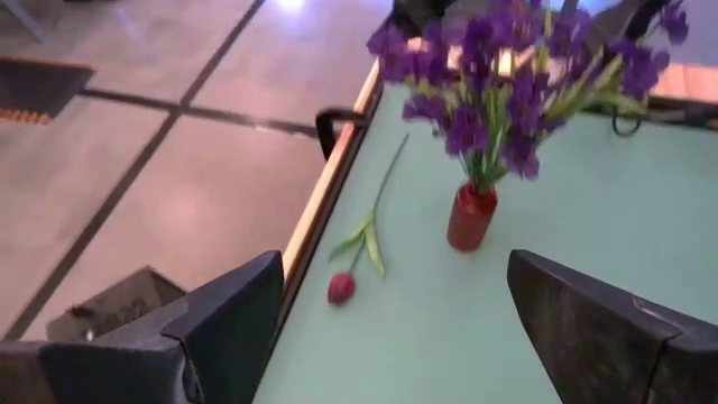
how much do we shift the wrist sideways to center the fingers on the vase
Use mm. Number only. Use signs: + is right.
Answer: 124
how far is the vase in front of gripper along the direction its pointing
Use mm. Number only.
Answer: 321
